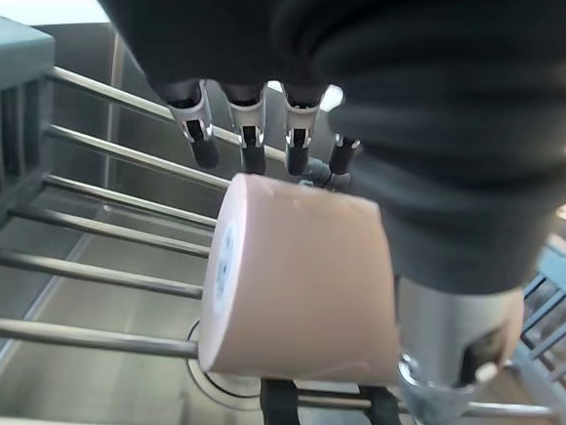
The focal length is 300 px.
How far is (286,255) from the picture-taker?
9.9 centimetres

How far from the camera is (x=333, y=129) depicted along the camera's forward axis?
0.068 meters

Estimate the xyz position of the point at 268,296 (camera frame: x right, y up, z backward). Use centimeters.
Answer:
(-0.5, -2.7, -9.4)

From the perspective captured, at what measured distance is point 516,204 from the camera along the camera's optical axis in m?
0.046

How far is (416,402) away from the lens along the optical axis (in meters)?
0.071

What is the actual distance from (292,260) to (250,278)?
0.015 meters

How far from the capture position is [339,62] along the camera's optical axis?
0.188 feet

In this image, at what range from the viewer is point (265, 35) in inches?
2.66

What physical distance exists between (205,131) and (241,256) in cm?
7.8

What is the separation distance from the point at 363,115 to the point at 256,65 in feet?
0.115

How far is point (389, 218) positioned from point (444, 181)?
12mm

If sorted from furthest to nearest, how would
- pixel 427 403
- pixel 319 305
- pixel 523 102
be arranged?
pixel 319 305
pixel 427 403
pixel 523 102

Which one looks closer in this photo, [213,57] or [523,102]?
[523,102]

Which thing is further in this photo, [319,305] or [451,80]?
[319,305]

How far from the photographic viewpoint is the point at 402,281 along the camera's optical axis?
0.063 meters

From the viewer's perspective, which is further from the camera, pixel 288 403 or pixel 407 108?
pixel 288 403

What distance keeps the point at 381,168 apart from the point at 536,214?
0.087ft

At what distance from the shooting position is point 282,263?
9.8 centimetres

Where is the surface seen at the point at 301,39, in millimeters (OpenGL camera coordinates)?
(3, 33, -61)

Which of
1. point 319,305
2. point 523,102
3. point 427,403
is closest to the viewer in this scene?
point 523,102

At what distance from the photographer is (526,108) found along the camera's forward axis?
4.3cm

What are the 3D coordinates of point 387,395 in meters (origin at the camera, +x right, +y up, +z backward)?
(0.049, -0.085, -0.133)

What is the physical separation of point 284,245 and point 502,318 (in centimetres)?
6.2
